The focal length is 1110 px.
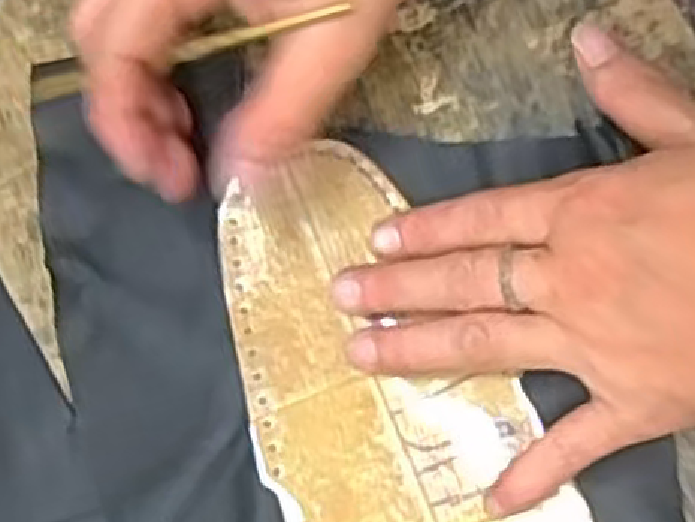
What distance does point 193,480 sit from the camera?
340 mm

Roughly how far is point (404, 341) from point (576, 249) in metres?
0.060

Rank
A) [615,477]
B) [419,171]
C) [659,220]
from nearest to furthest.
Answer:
[659,220] → [615,477] → [419,171]

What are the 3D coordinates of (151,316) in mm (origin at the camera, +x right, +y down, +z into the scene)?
(-61, 17, 357)

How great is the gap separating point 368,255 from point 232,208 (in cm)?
4.6

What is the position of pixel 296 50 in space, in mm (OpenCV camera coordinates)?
(-14, -58, 305)

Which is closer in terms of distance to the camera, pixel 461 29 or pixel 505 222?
pixel 505 222

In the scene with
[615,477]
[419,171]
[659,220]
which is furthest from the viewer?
[419,171]

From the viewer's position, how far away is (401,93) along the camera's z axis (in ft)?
1.192

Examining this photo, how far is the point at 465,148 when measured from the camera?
1.151ft

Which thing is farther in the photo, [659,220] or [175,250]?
[175,250]

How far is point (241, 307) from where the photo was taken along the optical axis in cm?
35.0

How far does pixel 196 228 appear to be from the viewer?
36.7 cm

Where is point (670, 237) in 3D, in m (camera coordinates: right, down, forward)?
(0.084, -0.006, 0.285)

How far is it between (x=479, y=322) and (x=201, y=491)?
0.322 ft

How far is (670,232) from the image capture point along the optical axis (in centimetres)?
28.6

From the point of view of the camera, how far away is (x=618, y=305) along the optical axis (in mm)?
293

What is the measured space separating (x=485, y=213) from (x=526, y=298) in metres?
0.031

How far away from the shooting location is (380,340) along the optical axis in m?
0.332

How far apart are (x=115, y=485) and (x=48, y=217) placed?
91 mm

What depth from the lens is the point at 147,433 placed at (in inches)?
13.71

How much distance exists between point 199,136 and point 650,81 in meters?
0.139

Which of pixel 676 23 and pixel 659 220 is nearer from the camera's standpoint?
pixel 659 220
